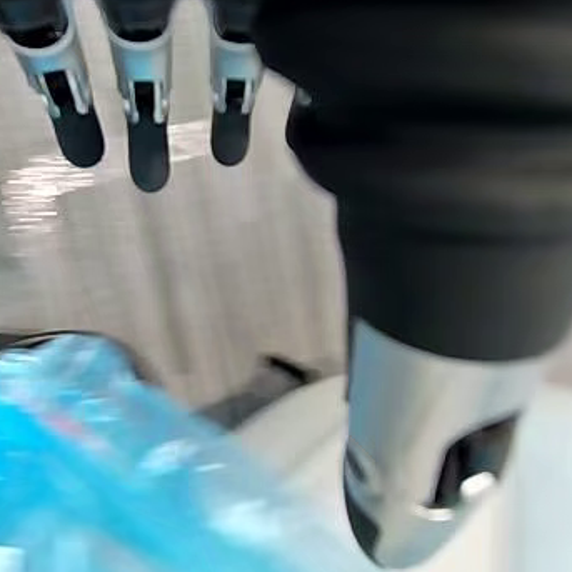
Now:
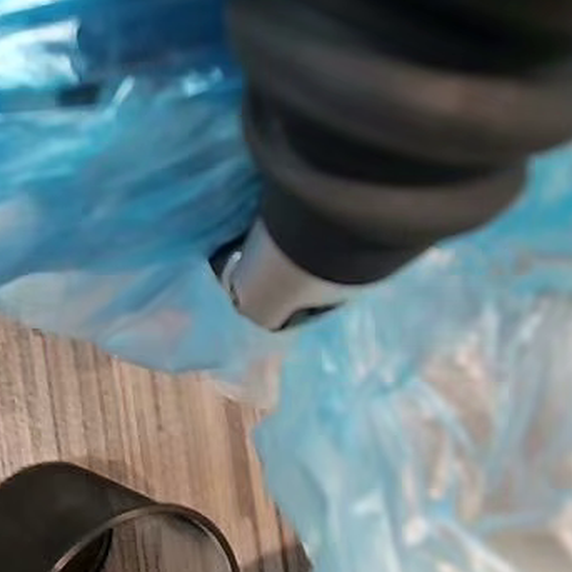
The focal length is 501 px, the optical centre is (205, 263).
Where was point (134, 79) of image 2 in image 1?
moved
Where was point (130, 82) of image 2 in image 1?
moved
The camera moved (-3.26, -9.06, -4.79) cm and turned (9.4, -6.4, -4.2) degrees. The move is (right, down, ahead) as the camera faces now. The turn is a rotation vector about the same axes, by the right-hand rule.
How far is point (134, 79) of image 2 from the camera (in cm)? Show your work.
Match in image 1: it moved, so can't triangulate
Estimated depth ≈ 8.0 cm
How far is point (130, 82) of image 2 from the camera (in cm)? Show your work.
Match in image 1: it moved, so can't triangulate
Estimated depth ≈ 8.0 cm
